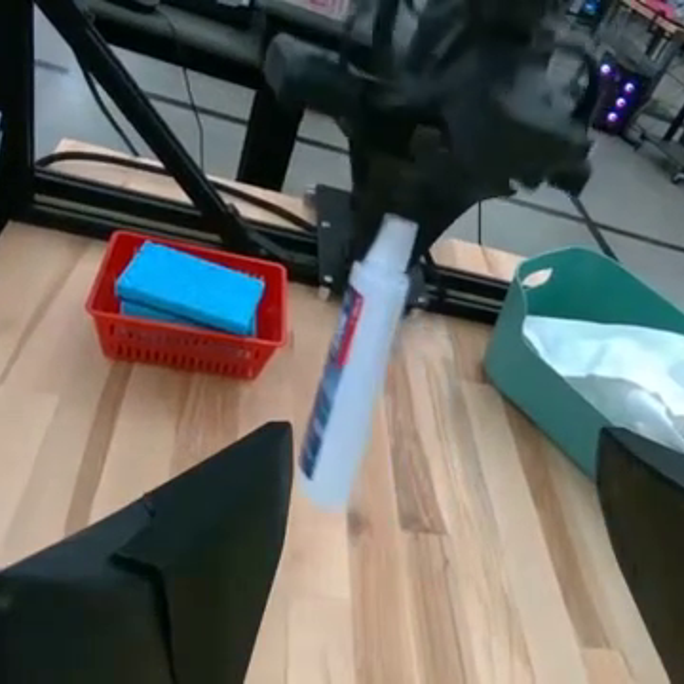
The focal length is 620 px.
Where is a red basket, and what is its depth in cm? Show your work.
Pixel: (141, 341)
Edge pixels: (92, 290), (286, 325)
Apparent size = sqrt((286 - 92)^2 + (325 - 290)^2) = 197 px
Real size ≈ 15.5 cm
Depth = focal length * real size / apparent size = 620 * 15.5 / 197 = 48.8 cm
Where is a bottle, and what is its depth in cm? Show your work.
Pixel: (377, 293)
Edge pixels: (317, 503), (398, 216)
Apparent size = sqrt((398 - 317)^2 + (503 - 216)^2) = 298 px
Real size ≈ 18.0 cm
Depth = focal length * real size / apparent size = 620 * 18.0 / 298 = 37.4 cm
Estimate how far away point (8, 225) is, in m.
0.580
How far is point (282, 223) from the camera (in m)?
0.737
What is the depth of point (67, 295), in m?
0.541
